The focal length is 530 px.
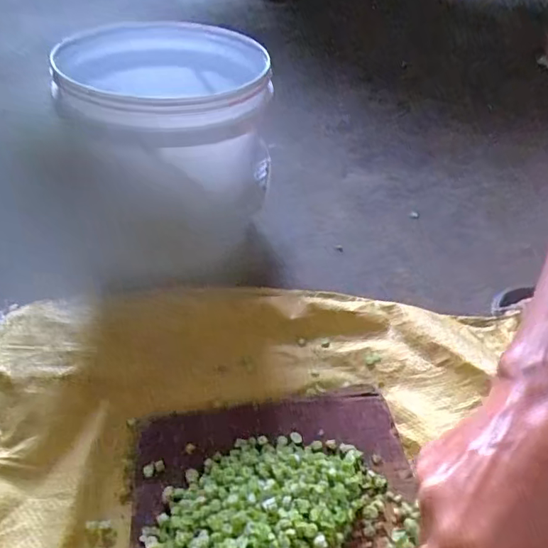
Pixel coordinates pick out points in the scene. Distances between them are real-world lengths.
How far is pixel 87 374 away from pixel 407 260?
0.384 meters

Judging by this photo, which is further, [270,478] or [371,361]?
[371,361]

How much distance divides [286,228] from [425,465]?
0.414 metres

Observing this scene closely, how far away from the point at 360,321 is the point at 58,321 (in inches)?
11.09

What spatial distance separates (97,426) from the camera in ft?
1.345

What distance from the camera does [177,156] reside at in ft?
1.640

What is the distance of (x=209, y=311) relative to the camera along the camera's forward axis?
0.510 m

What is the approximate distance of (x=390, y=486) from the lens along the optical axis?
15.63 inches

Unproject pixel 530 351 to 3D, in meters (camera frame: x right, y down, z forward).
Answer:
(0.133, 0.040, 0.273)

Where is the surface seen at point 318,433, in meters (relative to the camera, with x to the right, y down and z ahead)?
(0.037, 0.131, 0.433)

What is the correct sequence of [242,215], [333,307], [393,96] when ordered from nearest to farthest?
[333,307]
[242,215]
[393,96]

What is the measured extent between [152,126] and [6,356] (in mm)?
226

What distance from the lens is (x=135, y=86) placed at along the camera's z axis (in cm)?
62.5

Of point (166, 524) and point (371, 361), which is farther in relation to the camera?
point (371, 361)

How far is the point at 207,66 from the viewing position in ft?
1.992

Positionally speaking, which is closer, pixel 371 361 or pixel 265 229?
pixel 371 361

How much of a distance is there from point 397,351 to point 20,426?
1.070 ft

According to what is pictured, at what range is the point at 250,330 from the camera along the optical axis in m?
0.507

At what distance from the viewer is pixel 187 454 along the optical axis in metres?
0.406

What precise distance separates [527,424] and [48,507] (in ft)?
1.030

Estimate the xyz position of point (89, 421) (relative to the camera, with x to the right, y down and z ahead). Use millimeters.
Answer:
(-144, 115, 410)

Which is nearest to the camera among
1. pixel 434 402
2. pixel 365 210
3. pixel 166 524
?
pixel 166 524

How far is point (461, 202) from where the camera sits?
0.732 meters
